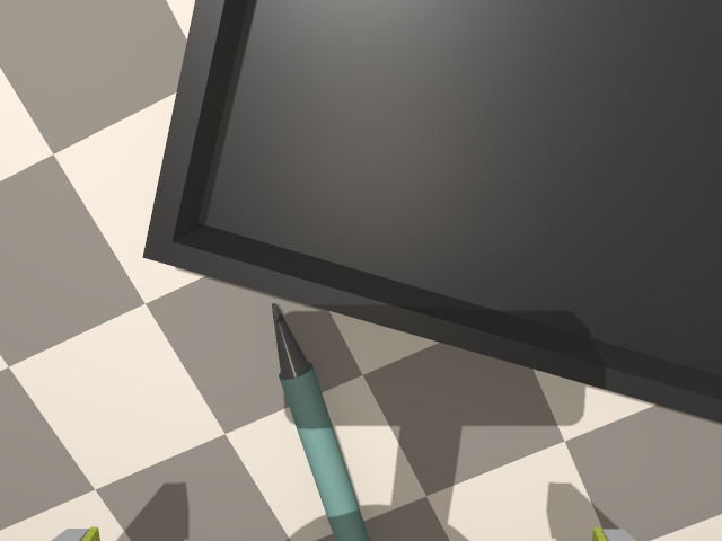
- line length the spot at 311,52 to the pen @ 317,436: 0.111 m
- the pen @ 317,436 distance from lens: 0.189 m
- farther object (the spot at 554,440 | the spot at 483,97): the spot at 554,440
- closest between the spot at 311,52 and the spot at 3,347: the spot at 311,52
